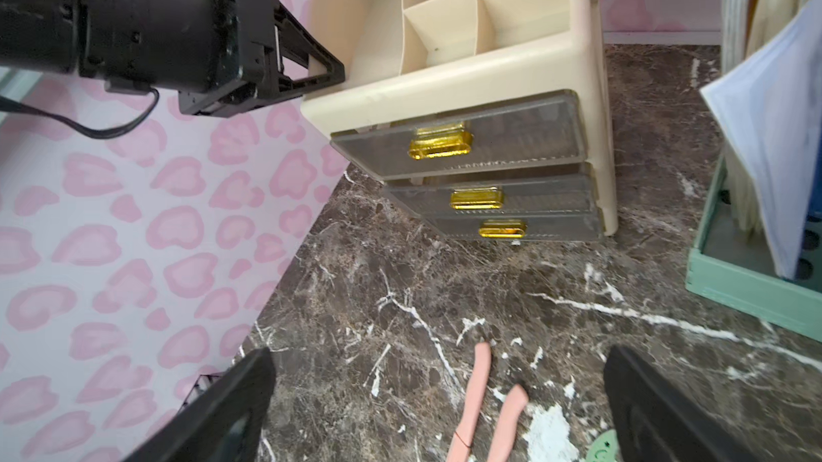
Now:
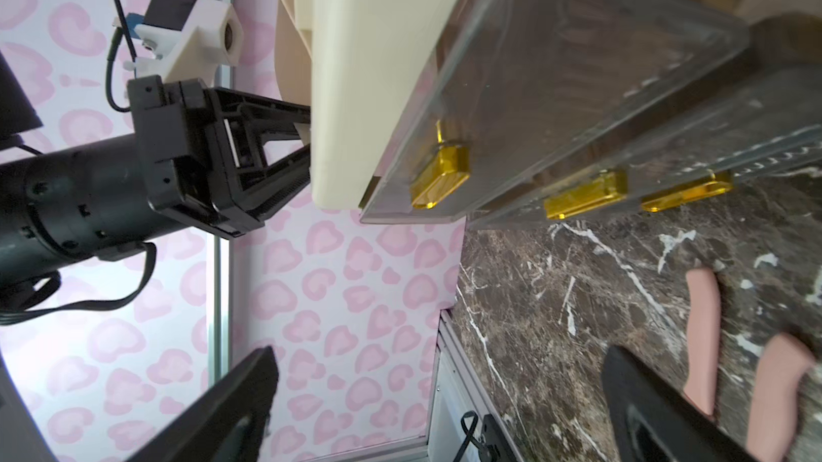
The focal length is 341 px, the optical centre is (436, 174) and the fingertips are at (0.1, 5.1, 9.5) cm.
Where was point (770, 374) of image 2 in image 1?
[507, 412]
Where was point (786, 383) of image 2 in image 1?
[513, 417]
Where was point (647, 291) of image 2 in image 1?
[446, 358]
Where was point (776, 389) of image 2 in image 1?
[508, 422]
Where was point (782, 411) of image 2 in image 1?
[508, 436]
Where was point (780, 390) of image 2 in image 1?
[510, 422]
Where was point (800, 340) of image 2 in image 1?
[524, 389]
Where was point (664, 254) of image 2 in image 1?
[463, 332]
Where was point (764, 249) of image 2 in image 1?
[517, 335]
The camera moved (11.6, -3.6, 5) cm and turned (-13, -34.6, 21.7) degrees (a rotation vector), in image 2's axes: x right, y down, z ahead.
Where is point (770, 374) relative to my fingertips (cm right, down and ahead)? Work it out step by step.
Match in image 1: (507, 412)
Lens distortion: small, but non-square pixels can throw off triangulation
Depth ~ 19.2 cm
Right of the camera ~ 18.9 cm
Down from the camera ~ 10.6 cm
From the fingertips = (right, down, depth) - fingertips = (18.9, 10.6, 19.2) - (0.1, 5.1, 9.5) = (18.8, 5.5, 9.7) cm
Between the fingers? no
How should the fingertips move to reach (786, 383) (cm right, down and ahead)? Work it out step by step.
Match in image 1: (513, 417)
Lens distortion: small, but non-square pixels can throw off triangulation
Depth ~ 18.7 cm
Right of the camera ~ 19.2 cm
Down from the camera ~ 10.7 cm
From the fingertips = (right, down, depth) - fingertips = (19.2, 10.7, 18.7) - (0.1, 5.1, 9.5) = (19.1, 5.6, 9.2) cm
Between the fingers? no
